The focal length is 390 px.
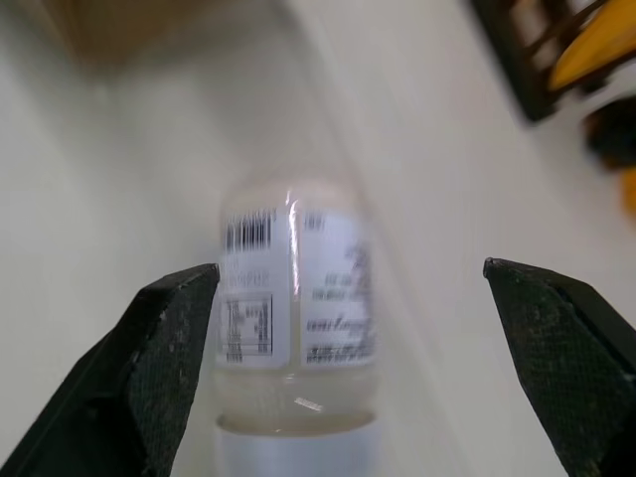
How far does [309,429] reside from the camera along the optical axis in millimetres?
116

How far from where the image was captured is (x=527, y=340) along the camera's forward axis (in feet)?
0.269

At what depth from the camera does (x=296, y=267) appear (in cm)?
12.4

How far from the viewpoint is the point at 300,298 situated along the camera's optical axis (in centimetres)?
12.3

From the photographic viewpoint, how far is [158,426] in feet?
0.216

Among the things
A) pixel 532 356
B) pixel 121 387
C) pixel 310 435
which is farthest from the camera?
pixel 310 435

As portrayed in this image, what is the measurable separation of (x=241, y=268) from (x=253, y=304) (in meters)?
0.013

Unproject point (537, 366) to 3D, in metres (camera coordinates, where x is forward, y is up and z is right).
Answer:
(0.079, -0.026, 0.046)

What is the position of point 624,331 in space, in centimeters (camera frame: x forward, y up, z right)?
(6.4, -1.6, 5.2)

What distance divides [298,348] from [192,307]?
46 millimetres

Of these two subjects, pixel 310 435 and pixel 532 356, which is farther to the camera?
pixel 310 435

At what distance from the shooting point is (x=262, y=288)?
123 mm

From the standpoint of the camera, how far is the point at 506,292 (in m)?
0.091

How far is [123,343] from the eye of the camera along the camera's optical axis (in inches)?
2.48

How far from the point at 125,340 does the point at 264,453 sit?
0.226 ft

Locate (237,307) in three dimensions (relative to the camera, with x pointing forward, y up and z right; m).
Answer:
(0.125, -0.023, -0.024)

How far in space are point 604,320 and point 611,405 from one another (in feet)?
0.045

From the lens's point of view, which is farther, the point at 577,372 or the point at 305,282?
the point at 305,282

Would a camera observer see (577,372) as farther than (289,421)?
No

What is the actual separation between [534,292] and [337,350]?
64 mm

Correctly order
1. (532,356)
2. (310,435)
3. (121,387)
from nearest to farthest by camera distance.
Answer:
(121,387), (532,356), (310,435)

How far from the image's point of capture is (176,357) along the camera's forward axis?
2.90 inches

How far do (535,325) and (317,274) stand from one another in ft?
0.214
